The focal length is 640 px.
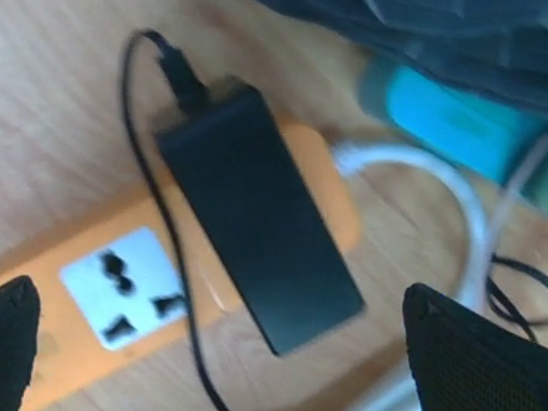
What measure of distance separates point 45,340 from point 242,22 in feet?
0.42

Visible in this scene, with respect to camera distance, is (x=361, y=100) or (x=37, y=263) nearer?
(x=37, y=263)

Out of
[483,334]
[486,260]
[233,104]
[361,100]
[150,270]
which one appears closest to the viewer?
[483,334]

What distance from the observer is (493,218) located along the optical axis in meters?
0.26

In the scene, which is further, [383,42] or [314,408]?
[314,408]

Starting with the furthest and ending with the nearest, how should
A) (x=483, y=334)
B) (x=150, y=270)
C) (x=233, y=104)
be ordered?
(x=150, y=270) > (x=233, y=104) > (x=483, y=334)

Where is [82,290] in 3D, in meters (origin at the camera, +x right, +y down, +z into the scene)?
(-0.064, 0.028, 0.208)

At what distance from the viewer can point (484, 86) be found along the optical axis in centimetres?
19.7

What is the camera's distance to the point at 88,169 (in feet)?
0.75

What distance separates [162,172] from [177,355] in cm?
7.4

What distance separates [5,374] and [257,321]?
9.4 centimetres

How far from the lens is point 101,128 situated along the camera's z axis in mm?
225

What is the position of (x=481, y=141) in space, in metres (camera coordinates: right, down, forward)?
(0.069, -0.021, 0.221)

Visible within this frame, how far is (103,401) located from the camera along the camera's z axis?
250 millimetres

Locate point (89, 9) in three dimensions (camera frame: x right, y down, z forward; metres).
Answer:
(-0.063, -0.067, 0.215)

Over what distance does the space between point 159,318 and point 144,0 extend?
10.9 cm

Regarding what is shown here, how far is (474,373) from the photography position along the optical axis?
11.1 centimetres

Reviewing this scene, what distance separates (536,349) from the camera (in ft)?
0.35

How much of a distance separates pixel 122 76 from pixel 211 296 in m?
0.08

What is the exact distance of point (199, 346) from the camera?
23.7cm

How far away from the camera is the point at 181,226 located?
210 millimetres

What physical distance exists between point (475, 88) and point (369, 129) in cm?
5.3

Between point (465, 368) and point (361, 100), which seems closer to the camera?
point (465, 368)
